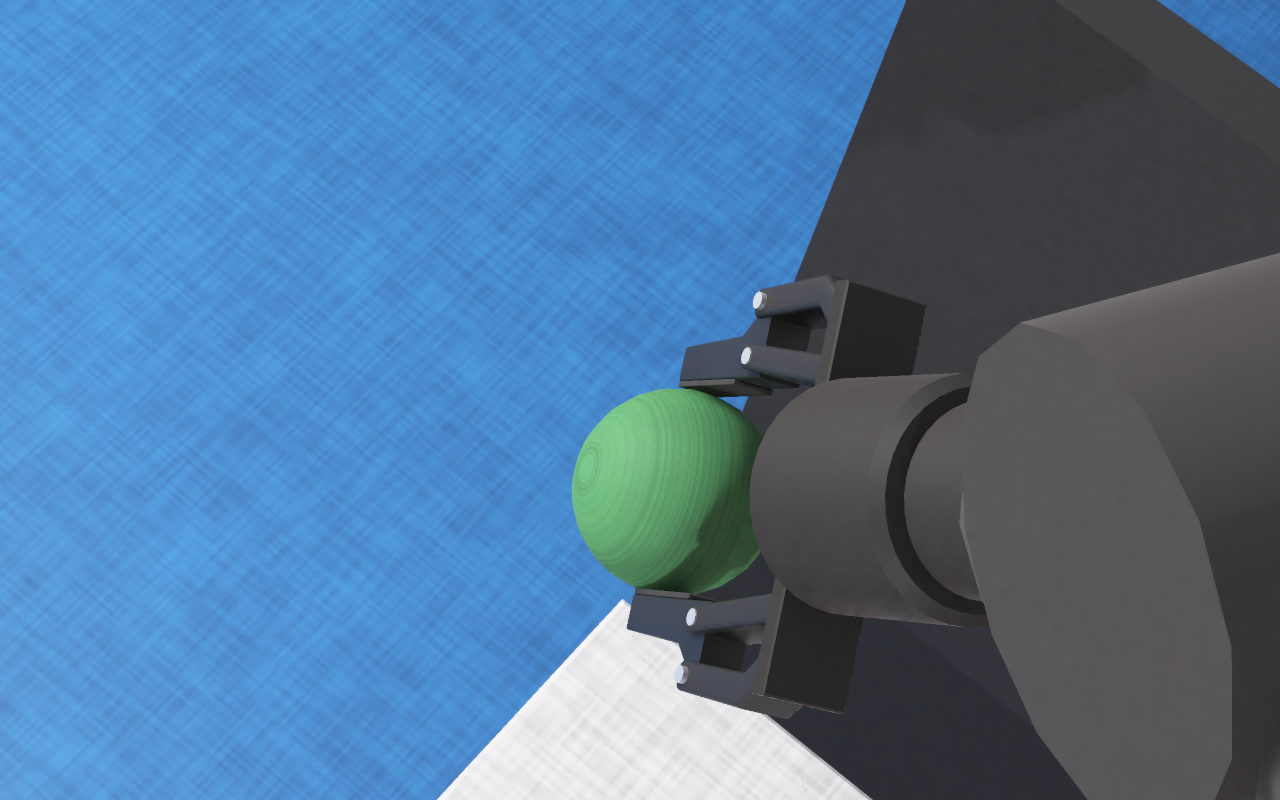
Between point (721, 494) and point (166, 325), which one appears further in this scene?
point (166, 325)

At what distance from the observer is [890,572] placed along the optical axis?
0.633 meters

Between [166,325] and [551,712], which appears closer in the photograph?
[551,712]

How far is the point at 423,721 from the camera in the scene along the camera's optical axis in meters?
1.646

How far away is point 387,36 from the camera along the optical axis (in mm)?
1874

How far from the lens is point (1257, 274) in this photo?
0.523 m

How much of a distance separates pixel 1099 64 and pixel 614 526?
0.176m

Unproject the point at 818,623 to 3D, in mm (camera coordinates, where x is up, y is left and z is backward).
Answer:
(-54, -44, -690)

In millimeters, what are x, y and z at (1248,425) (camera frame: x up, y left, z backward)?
(-4, -104, -486)

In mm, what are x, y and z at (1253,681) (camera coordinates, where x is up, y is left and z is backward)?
(-48, -104, -480)

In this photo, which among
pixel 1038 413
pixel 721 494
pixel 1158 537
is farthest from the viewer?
pixel 721 494

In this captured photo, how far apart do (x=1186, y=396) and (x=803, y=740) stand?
649 millimetres

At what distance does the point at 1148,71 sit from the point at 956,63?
0.066 meters

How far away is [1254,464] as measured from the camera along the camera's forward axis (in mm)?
482

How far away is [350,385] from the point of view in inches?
68.68

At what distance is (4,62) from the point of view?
1.817 meters

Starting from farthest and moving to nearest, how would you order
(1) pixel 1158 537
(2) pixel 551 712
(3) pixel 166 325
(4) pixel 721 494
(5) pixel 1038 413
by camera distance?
(3) pixel 166 325
(2) pixel 551 712
(4) pixel 721 494
(5) pixel 1038 413
(1) pixel 1158 537

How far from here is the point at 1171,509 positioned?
1.585 feet

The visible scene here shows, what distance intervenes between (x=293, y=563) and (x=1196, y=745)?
122.3 cm

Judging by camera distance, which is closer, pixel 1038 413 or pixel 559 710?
pixel 1038 413

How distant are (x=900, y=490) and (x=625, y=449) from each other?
0.136 m

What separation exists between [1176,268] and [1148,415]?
302 millimetres

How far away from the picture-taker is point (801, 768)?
94.2 cm
